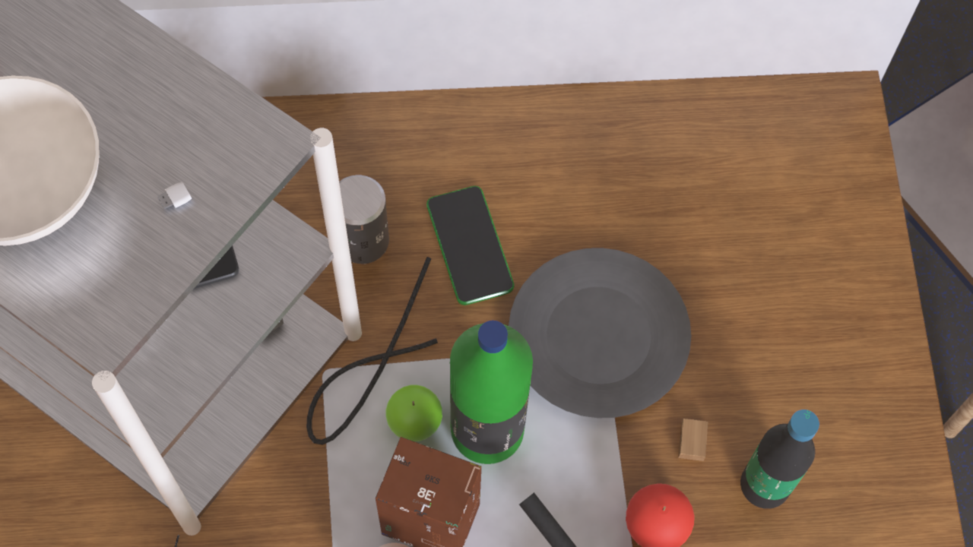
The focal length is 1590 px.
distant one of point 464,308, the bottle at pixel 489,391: point 464,308
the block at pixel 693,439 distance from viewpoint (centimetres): 187
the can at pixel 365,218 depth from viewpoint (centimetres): 187
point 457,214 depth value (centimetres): 200
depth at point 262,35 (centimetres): 193
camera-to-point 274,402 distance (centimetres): 189
